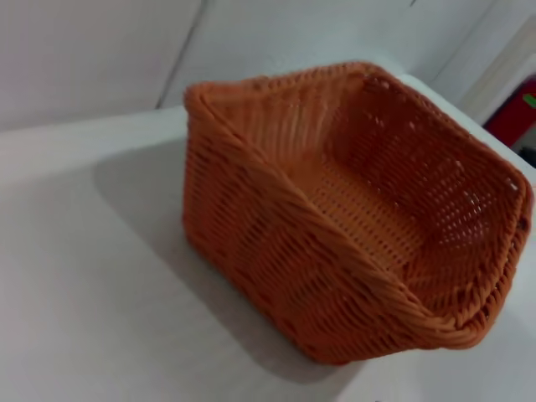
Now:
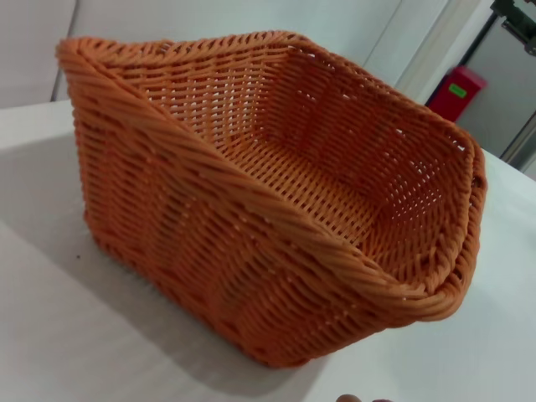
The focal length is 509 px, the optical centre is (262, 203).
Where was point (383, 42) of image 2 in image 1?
[458, 55]
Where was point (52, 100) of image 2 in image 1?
[158, 106]
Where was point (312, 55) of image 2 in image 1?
[386, 85]
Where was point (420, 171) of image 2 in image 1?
[472, 202]
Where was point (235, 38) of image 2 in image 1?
[318, 70]
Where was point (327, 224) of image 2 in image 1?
[379, 242]
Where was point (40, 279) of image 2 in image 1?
[146, 266]
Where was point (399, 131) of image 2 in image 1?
[458, 163]
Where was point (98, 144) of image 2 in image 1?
[204, 169]
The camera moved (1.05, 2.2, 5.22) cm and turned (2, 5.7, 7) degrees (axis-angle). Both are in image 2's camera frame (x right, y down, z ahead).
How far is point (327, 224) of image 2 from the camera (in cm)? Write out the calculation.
Match in image 1: (379, 242)
Lens distortion: small
Without the rotation = (379, 242) rotated by (-2, -5.7, -7) degrees = (332, 248)
Disparity in y = 248 - 224 = 24 px
Pixels from centre = 248 - 203 = 45 px
Depth = (focal length · move down - pixels from centre · move ahead) / disparity = (509 · 2.2 - 45 · 5.22) / 24 = (1119.8 - 234.9) / 24 = 884.9 / 24 = 36.9 cm
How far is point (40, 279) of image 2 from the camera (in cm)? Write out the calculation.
Match in image 1: (146, 266)
Lens distortion: small
Without the rotation = (146, 266) rotated by (-2, -5.7, -7) degrees = (101, 303)
Disparity in x = 101 - 40 = 61 px
Pixels from centre = 101 - 262 = -161 px
Depth = (focal length · move right - pixels from centre · move ahead) / disparity = (509 · 1.05 - (-161) · 5.22) / 61 = (534.45 - (-840.42)) / 61 = 1374.87 / 61 = 22.5 cm
